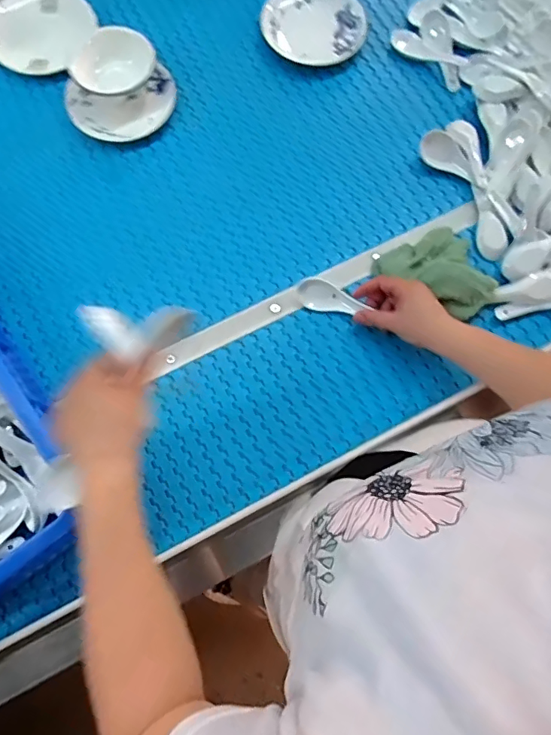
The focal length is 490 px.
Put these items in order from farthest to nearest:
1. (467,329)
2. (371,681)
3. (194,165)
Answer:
(194,165), (467,329), (371,681)

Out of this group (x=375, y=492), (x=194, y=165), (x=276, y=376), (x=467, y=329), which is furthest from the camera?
(x=194, y=165)

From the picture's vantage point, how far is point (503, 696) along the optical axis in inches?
6.81

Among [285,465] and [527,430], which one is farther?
[285,465]

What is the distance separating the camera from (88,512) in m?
0.382

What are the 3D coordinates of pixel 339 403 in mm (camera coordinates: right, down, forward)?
(80, 44, 605)

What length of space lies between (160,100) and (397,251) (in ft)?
1.311

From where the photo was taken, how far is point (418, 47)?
2.391ft

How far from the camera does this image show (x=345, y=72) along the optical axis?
726 millimetres

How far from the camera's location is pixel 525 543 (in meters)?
0.236

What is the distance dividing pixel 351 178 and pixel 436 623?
24.10 inches

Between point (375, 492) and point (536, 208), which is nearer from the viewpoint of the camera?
point (375, 492)

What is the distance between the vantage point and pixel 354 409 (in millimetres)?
604

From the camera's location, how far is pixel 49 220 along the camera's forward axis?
0.661 metres

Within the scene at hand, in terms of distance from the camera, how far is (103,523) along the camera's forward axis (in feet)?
1.253

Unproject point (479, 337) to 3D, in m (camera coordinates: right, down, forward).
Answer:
(0.230, -0.034, 0.549)

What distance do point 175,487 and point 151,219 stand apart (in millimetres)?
357

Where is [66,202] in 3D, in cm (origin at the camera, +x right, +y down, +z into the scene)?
(-28.7, -22.7, 66.8)

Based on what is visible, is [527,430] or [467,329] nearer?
[527,430]

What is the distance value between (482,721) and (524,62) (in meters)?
0.821

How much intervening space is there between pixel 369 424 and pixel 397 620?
1.256 feet

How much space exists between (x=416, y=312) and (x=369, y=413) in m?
0.135

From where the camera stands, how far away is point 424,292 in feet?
1.913
